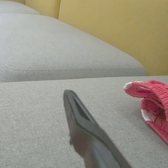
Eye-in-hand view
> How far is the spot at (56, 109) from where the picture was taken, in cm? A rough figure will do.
approx. 30cm
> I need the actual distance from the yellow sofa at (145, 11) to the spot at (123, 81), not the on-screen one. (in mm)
approx. 480mm
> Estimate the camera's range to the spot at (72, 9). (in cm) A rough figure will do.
approx. 137cm
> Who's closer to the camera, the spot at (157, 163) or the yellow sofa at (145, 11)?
the spot at (157, 163)
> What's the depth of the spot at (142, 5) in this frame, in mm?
approx. 861mm
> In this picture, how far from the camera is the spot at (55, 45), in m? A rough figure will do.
approx. 0.71m
